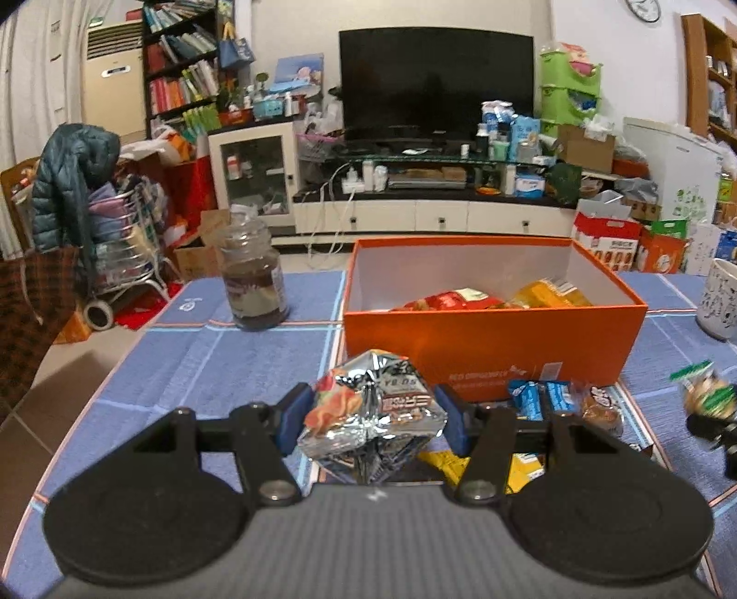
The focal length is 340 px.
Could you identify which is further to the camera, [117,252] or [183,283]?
[183,283]

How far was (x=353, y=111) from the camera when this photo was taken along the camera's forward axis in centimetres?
157.4

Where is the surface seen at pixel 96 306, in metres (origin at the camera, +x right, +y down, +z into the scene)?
(-1.172, 0.003, 1.057)

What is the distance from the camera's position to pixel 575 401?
10.54 inches

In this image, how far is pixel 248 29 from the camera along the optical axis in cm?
148.7

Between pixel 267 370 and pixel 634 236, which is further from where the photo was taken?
pixel 634 236

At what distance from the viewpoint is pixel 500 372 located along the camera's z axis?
0.282m

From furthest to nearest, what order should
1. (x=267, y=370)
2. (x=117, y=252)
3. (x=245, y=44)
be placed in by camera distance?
1. (x=245, y=44)
2. (x=117, y=252)
3. (x=267, y=370)

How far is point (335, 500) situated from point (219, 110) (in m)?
2.088

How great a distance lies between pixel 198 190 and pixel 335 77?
3.472ft

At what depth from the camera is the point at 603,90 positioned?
57.84 inches

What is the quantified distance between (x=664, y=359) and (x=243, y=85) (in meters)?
2.274

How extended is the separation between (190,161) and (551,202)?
1763mm

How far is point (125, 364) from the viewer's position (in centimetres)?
35.9

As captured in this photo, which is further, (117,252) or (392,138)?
(392,138)

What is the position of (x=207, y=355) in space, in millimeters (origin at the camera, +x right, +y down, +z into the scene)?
(-211, 60, 378)

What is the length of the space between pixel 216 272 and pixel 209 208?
471 mm

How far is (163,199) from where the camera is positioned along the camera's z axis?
1.230 metres

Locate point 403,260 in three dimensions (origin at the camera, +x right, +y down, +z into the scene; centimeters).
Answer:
(2.7, -5.4, 40.6)

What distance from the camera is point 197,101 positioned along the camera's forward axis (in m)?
1.541

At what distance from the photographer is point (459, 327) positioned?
25.7cm

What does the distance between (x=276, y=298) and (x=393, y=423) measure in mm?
326

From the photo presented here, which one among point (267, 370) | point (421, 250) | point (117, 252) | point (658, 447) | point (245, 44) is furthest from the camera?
point (245, 44)
